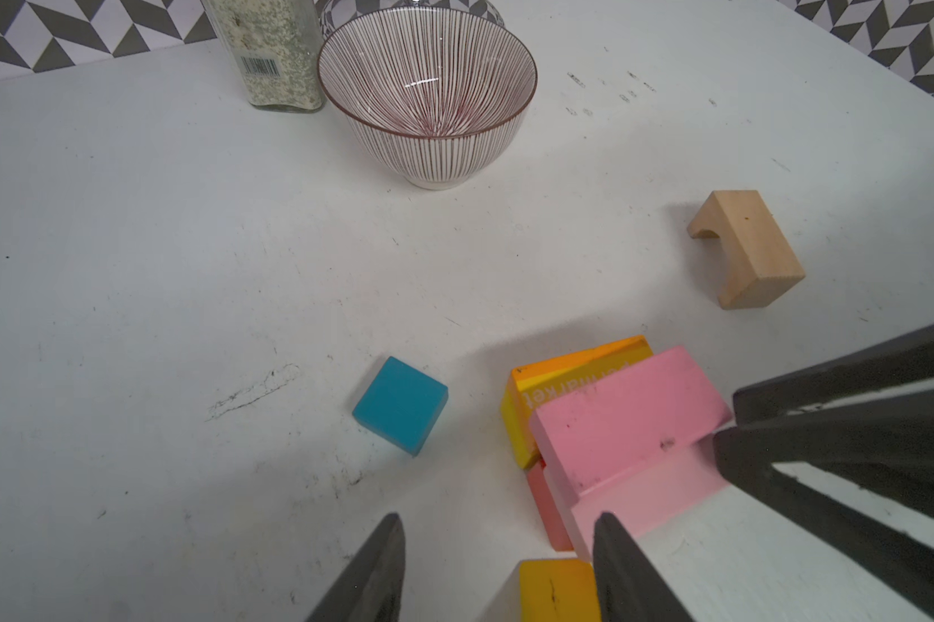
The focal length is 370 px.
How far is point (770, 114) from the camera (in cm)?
31.9
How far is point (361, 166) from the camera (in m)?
0.247
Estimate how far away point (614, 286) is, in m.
0.219
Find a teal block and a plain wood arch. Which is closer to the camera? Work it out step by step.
Teal block: pixel (401, 405), depth ≈ 16.1 cm
Plain wood arch: pixel (746, 249), depth ≈ 20.1 cm
Depths: 16.1 < 20.1
Answer: teal block
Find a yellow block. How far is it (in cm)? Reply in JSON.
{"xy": [553, 590], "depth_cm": 13.7}
